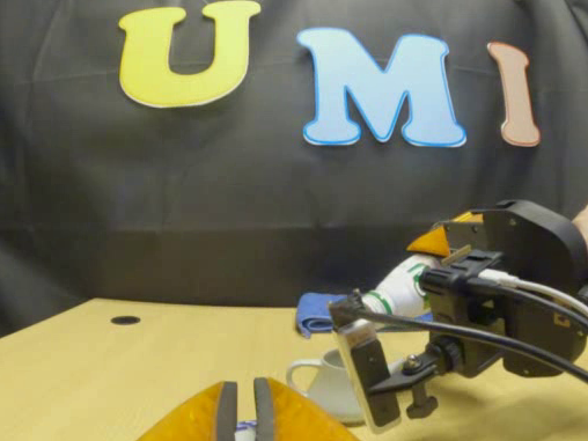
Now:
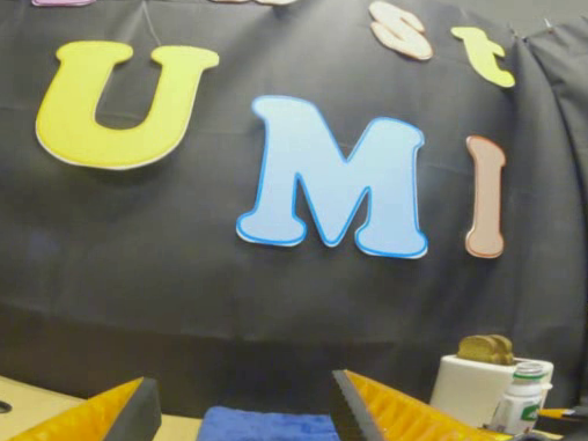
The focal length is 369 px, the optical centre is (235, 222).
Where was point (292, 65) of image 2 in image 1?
[322, 2]
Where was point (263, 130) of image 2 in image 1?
[310, 56]
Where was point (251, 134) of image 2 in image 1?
[301, 62]
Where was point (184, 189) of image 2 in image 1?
[255, 112]
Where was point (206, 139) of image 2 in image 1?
[265, 71]
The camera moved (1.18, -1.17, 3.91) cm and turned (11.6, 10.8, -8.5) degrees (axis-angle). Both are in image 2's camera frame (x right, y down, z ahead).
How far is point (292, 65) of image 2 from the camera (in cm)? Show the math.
Same point in image 1: (322, 2)
Lens distortion: too large to triangulate
Depth: about 65.8 cm
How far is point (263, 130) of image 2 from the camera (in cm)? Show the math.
Same point in image 1: (310, 56)
Lens distortion: too large to triangulate
Depth: about 61.9 cm
